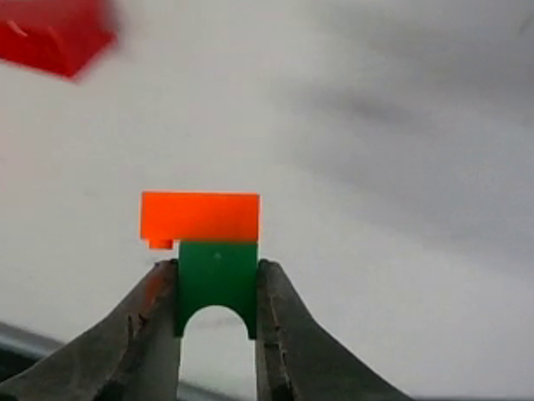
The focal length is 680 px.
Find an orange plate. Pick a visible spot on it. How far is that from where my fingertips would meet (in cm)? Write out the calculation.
Where the fingertips would meet: at (218, 274), depth ~ 14.9 cm
Orange plate: at (201, 216), depth ~ 14.0 cm
Forward = object depth - fingertip depth = 14.0 - 14.9 = -0.9 cm
Right of the fingertips ~ -0.3 cm
Down from the fingertips ~ -1.3 cm
Distance = sqrt(forward**2 + right**2 + down**2) = sqrt((-0.9)**2 + (-0.3)**2 + (-1.3)**2) = 1.6 cm
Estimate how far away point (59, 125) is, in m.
0.218
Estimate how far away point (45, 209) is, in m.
0.252
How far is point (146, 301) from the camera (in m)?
0.115
